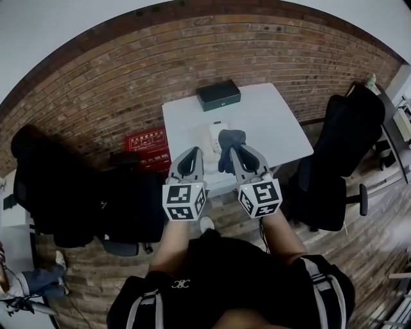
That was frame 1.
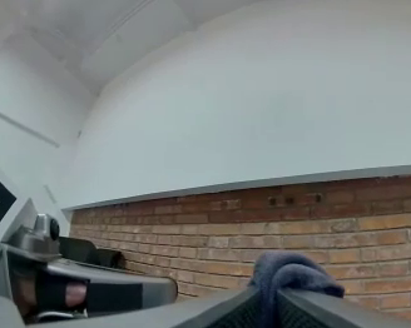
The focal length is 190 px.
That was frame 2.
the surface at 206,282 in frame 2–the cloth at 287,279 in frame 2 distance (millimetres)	848
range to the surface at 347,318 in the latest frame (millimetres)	41
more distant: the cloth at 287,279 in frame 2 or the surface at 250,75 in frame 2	surface at 250,75 in frame 2
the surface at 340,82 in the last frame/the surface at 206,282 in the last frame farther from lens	surface at 206,282 in the last frame
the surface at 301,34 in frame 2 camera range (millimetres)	930
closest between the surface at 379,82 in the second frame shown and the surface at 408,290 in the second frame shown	surface at 408,290 in the second frame shown
